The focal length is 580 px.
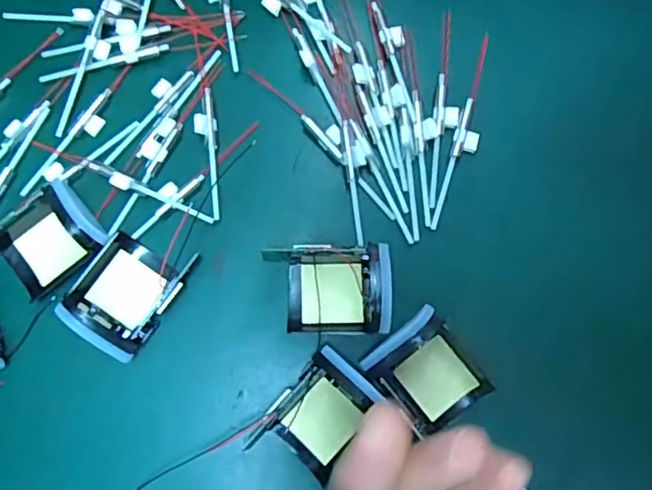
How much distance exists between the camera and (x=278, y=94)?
0.259m

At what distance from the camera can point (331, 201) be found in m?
0.250

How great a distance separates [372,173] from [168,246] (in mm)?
94

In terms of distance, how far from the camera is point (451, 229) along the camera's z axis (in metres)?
0.252

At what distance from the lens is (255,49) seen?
0.860 feet

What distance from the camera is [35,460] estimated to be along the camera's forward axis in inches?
9.29

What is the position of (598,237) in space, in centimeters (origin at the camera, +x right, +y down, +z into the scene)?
(11.4, -0.3, 25.2)

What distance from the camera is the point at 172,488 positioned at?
230 mm

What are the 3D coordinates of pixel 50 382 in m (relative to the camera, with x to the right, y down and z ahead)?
(-0.116, 0.058, 0.240)

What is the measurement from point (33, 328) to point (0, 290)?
22 mm

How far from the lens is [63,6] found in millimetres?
264

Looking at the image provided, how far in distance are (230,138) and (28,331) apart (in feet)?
0.392

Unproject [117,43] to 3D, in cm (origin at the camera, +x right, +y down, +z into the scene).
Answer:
(-9.5, -9.1, 26.0)

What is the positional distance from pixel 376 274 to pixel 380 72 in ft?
0.299

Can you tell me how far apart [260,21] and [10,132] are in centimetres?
12.1

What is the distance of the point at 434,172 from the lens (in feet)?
0.835

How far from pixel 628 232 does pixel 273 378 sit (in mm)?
160

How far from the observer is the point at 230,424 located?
0.236 meters
